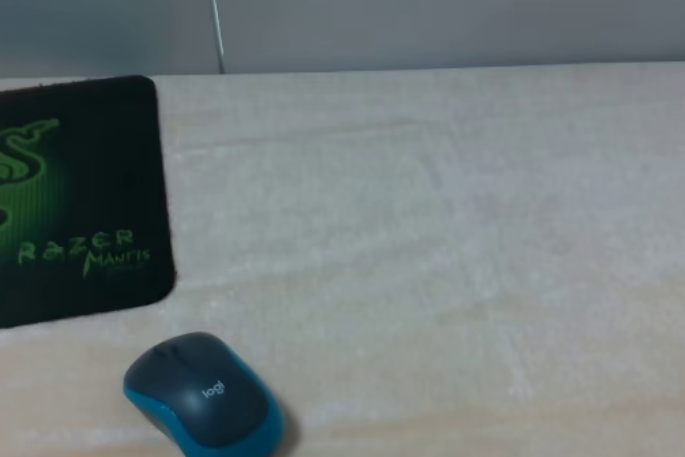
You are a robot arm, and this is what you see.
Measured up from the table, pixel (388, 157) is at 0.0 inches.
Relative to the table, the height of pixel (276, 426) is 0.8 inches.
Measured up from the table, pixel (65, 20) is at 1.9 inches.
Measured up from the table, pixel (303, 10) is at 1.9 inches.
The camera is 13.8 inches above the table.
